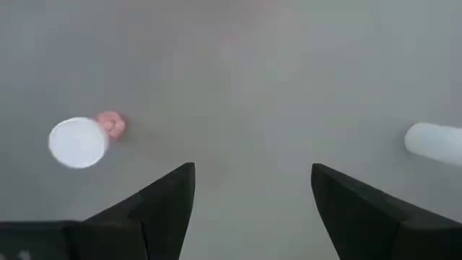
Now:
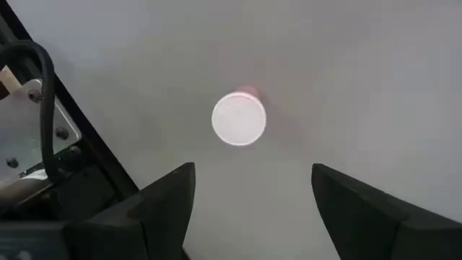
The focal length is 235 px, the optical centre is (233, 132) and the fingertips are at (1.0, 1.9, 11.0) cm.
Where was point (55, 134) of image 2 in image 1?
out of view
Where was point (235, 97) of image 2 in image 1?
[71, 122]
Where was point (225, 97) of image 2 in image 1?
[62, 122]
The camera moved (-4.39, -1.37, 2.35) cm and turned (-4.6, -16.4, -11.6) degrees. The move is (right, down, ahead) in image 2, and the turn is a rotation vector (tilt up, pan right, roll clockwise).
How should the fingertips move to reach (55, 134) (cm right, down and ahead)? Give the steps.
In image 1: out of view, so can't triangulate
Depth ≈ 17.9 cm
Right of the camera = (x - centre x) · depth / focal length = (55 - 233) · 17.9 / 235 = -13.6 cm
Down from the camera = (y - centre y) · depth / focal length = (134 - 132) · 17.9 / 235 = 0.2 cm
Offset = (right, down, depth) - fingertips = (-13.6, 0.2, 17.9) - (1.0, 1.9, 11.0) = (-14.6, -1.7, 6.9) cm
Between the fingers? no
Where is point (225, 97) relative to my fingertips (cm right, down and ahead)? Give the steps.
In image 1: (62, 122)
Lens distortion: small
With the camera's turn undone = (62, 122) rotated by (4.6, 16.4, 11.6) degrees = (154, 82)
Parallax in x = 154 - 225 = -71 px
Pixels from centre = 154 - 233 = -79 px
Depth = (focal length · move right - pixels from centre · move ahead) / parallax = (235 · (-4.39) - (-79) · 2.35) / (-71) = (-1031.65 - (-185.65)) / (-71) = -846 / (-71) = 11.9 cm
Right of the camera = (x - centre x) · depth / focal length = (225 - 233) · 11.9 / 235 = -0.4 cm
Down from the camera = (y - centre y) · depth / focal length = (97 - 132) · 11.9 / 235 = -1.8 cm
Offset = (right, down, depth) - fingertips = (-0.4, -1.8, 11.9) - (1.0, 1.9, 11.0) = (-1.4, -3.7, 0.9) cm
Between the fingers? no
